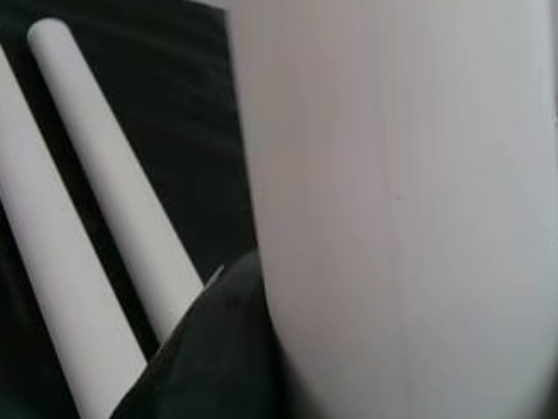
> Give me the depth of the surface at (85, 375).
30.0 centimetres.
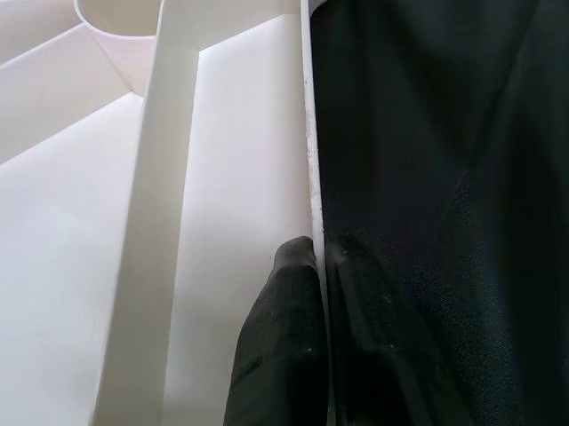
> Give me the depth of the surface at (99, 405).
5.9 centimetres.
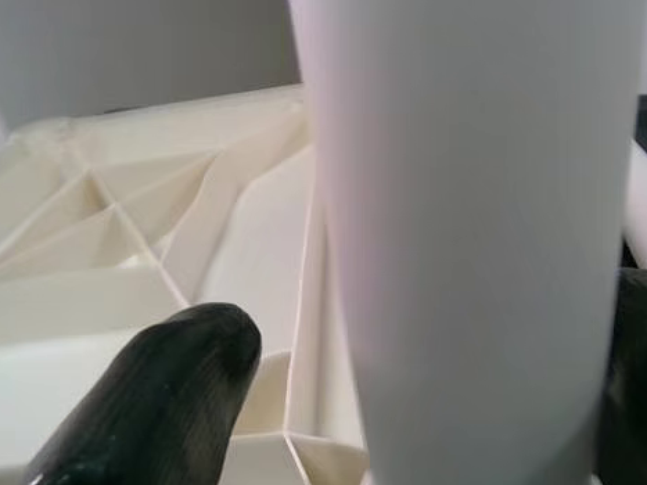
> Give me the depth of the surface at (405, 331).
6.5 centimetres.
